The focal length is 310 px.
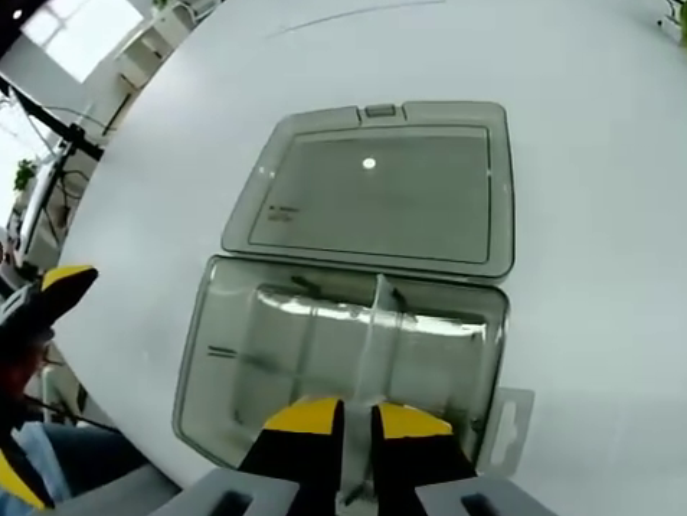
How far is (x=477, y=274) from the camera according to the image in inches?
4.67

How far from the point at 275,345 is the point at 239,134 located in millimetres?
219

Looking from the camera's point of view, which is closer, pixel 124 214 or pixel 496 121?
pixel 496 121

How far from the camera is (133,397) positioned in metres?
0.227

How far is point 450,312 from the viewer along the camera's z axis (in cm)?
15.2

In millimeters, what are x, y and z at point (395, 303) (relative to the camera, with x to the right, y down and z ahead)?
(27, 23, 155)

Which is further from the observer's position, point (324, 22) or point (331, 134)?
point (324, 22)

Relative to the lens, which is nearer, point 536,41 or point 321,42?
point 536,41

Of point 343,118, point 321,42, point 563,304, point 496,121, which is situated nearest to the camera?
point 563,304

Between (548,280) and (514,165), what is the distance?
78 mm

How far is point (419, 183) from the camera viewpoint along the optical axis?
6.37 inches

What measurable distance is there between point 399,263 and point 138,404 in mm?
277

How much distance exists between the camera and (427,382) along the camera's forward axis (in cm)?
14.5

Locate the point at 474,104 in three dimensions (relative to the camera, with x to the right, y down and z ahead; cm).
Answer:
(8.0, -9.6, 15.9)

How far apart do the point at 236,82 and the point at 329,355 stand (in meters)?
0.368

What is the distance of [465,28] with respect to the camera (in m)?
0.234

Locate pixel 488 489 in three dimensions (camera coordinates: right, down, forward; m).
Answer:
(0.034, 0.056, 0.051)

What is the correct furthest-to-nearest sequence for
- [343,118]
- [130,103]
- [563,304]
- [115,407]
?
[130,103], [115,407], [343,118], [563,304]

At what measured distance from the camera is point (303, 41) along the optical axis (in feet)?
1.078

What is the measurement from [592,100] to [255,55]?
42.4cm

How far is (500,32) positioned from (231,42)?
0.470 metres

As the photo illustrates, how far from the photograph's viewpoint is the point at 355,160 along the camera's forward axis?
18.5 centimetres

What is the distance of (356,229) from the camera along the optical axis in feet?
0.532
